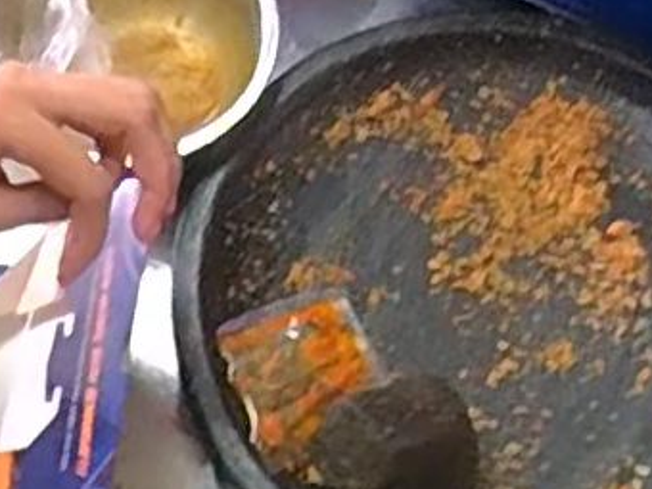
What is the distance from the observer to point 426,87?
0.665m

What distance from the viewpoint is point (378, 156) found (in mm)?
657

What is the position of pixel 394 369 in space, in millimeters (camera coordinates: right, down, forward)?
(36, 66, 605)

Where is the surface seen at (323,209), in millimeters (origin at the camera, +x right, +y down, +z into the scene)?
(-1, -20, 644)

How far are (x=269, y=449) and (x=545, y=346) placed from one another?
0.534 feet

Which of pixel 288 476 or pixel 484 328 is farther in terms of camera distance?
pixel 484 328

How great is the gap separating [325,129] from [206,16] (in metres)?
0.106

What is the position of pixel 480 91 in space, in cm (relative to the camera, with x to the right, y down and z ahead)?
(9.1, -9.1, 66.9)

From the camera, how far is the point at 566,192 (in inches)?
25.80

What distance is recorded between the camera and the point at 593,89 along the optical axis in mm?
674

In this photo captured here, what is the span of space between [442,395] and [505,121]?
0.172 metres

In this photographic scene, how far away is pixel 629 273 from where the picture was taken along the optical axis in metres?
0.637

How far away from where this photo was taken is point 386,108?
66.3 centimetres

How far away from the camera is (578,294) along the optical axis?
0.634 meters

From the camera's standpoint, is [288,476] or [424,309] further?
[424,309]

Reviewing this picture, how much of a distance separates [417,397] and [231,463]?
10.5 centimetres

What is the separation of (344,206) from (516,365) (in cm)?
13.1

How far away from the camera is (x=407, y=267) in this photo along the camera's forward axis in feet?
2.093

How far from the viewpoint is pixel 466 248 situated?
0.645 metres

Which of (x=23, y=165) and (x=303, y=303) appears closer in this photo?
(x=23, y=165)

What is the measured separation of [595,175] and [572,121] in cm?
3.6

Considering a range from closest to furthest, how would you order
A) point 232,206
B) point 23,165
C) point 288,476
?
point 23,165 → point 288,476 → point 232,206

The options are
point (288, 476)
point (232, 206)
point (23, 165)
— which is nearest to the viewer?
point (23, 165)
